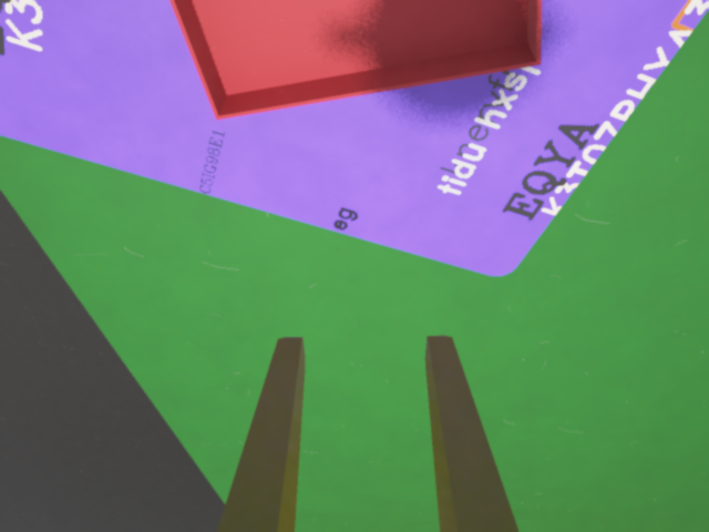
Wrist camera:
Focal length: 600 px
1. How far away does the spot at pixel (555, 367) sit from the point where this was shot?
About 60.7 cm.
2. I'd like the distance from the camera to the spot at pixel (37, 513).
About 227.7 cm.
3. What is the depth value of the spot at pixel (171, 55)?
About 39.2 cm.
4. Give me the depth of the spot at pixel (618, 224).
About 48.0 cm.
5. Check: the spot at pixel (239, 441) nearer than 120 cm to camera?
Yes.
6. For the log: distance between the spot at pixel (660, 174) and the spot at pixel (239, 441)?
About 53.1 cm.
